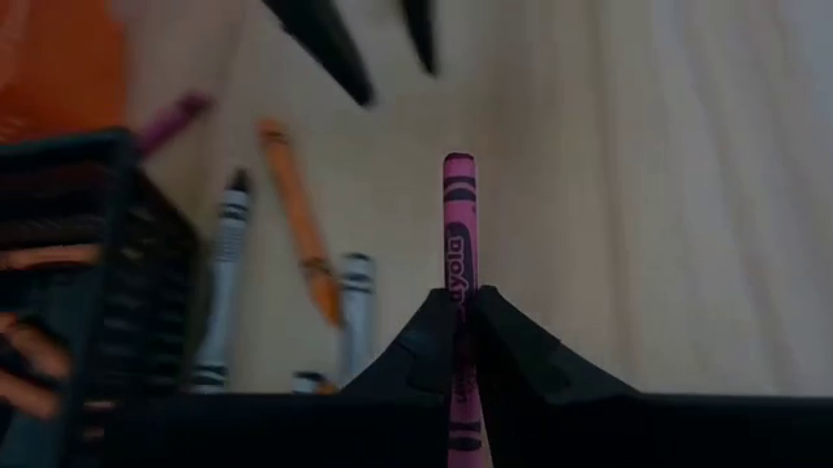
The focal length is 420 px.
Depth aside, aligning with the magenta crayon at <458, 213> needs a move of 0.1 centimeters left and 2.4 centimeters up.
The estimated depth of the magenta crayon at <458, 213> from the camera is 10.6 centimeters.
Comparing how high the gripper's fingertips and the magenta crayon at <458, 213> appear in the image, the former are lower.
